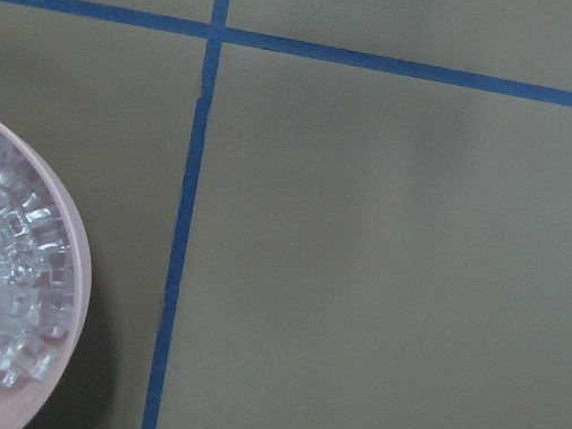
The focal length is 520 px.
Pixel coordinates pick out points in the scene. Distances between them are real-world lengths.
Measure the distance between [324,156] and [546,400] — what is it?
0.768ft

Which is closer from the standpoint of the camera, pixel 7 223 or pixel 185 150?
pixel 7 223

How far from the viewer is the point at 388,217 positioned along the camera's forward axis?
36.2 centimetres

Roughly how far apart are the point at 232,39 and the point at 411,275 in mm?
202

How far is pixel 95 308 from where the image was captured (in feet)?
1.169

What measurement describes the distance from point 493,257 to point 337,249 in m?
0.109

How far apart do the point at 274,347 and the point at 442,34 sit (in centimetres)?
24.4

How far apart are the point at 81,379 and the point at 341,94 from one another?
0.862 feet

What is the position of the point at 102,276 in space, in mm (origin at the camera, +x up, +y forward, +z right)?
(-42, 356, -124)

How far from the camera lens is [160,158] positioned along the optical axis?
355 mm

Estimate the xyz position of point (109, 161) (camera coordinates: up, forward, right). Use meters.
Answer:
(0.035, 0.354, -0.118)

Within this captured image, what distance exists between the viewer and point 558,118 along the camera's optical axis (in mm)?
363

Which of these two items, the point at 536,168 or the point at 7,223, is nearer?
the point at 7,223

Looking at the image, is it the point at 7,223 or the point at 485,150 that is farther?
the point at 485,150

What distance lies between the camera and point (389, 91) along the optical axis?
1.179 feet

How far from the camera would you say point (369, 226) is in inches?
14.24

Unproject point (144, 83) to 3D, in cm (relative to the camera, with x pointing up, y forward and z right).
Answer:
(8.8, 35.4, -9.5)

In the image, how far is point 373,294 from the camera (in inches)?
14.29

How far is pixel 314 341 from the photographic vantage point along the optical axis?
0.363 metres

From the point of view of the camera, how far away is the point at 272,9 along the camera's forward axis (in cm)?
35.5

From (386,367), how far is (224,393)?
114 mm
